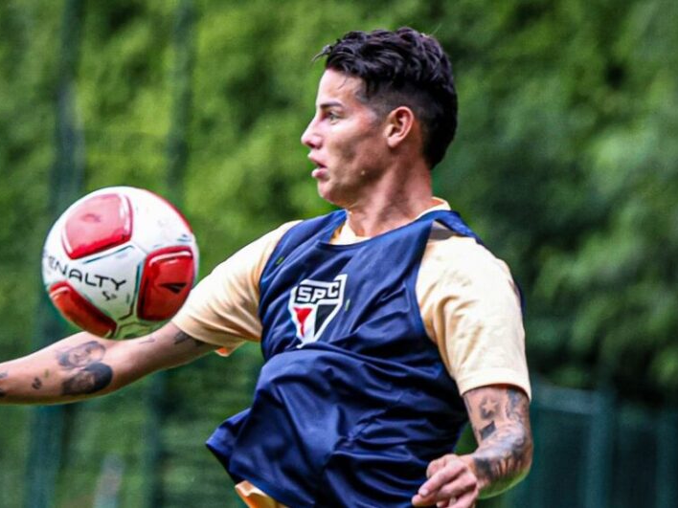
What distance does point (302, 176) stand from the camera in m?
23.7

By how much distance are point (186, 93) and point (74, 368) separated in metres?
10.8

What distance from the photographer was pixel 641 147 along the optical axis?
71.9ft

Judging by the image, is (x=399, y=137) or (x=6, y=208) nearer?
(x=399, y=137)

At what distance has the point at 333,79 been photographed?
8445 millimetres

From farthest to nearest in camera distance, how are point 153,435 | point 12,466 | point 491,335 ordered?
point 12,466
point 153,435
point 491,335

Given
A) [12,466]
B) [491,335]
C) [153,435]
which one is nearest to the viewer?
[491,335]

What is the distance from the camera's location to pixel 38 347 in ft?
60.4

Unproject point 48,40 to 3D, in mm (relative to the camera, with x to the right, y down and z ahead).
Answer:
(-2378, -1747, 26890)

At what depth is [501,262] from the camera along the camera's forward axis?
322 inches

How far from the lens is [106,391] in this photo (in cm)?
887

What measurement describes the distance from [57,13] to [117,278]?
18220 millimetres

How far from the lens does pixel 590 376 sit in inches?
1159

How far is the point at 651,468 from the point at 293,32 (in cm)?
677

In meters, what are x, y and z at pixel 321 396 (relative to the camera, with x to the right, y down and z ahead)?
(-0.04, 0.35, 8.03)

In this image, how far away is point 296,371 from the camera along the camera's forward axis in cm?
809

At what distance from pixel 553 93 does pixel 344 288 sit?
708 inches

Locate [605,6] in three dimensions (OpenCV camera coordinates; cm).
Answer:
(223, -207, 2750)

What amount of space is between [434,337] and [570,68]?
1978cm

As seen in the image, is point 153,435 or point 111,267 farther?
point 153,435

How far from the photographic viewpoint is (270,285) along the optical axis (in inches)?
337

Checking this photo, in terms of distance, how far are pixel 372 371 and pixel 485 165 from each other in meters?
18.2

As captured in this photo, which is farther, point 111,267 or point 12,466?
point 12,466
